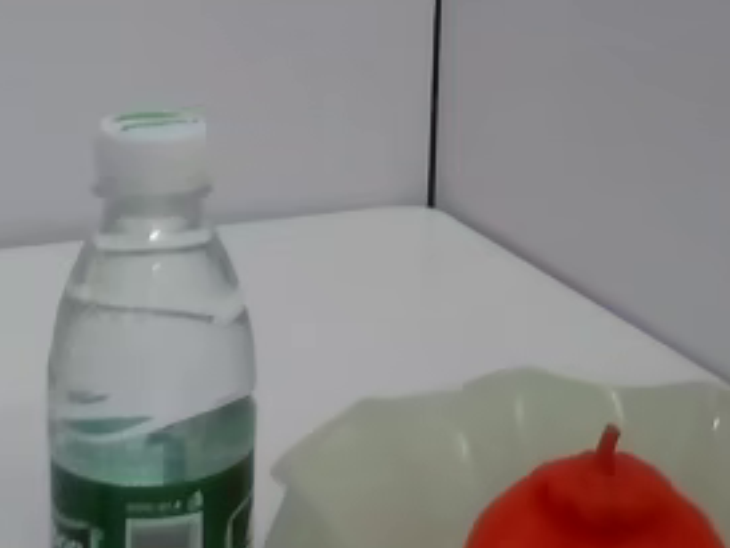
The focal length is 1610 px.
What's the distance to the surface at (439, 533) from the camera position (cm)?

55.4

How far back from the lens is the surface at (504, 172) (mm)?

912

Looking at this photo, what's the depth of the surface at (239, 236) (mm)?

926

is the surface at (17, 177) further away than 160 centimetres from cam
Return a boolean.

false

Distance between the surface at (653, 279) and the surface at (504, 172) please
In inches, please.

5.9

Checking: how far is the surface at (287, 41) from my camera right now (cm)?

92.6

